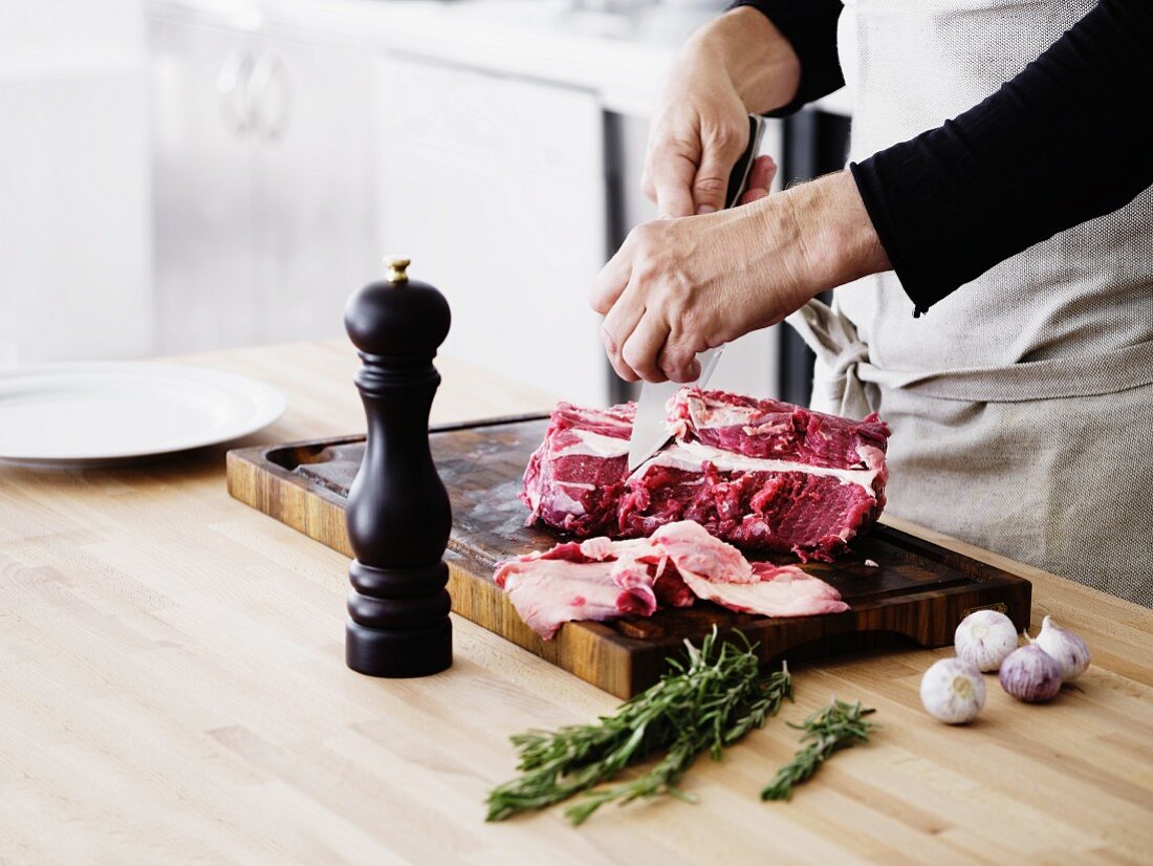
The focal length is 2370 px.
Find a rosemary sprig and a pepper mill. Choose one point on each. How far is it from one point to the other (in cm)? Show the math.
Rosemary sprig: at (647, 730), depth ≈ 116.4 cm
Pepper mill: at (396, 483), depth ≈ 124.6 cm
Offset across the image ≈ 17.6 cm
Depth offset = 124.6 - 116.4 = 8.2 cm
Distance = √(offset across the image² + depth offset²) = √(17.6² + 8.2²) = 19.4 cm
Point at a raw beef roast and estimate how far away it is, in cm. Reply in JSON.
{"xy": [716, 474], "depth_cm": 143.5}
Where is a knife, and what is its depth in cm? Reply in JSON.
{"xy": [708, 360], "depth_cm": 153.2}
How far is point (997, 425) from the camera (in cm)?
158.9
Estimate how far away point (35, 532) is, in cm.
148.3
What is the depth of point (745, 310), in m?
1.38
